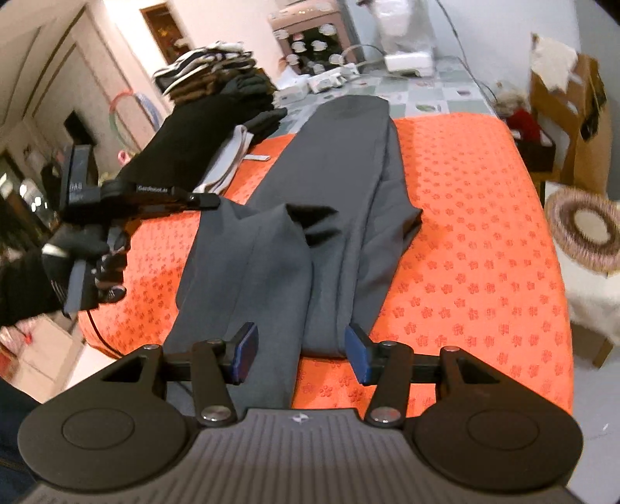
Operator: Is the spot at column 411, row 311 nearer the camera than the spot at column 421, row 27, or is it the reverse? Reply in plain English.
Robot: The spot at column 411, row 311 is closer to the camera.
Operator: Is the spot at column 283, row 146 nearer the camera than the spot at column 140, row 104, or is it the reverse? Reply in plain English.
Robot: The spot at column 283, row 146 is closer to the camera.
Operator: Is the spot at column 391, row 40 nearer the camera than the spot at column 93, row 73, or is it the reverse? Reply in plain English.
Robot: The spot at column 391, row 40 is closer to the camera.
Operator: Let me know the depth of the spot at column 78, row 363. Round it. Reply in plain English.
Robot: Roughly 161 cm from the viewpoint.
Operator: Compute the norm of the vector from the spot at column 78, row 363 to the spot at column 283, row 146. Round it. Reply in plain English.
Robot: Best guess: 218 cm.
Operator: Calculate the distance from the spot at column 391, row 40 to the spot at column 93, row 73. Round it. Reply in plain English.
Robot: Somewhere around 348 cm.
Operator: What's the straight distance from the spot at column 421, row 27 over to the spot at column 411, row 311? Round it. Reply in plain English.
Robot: Close to 88 cm.
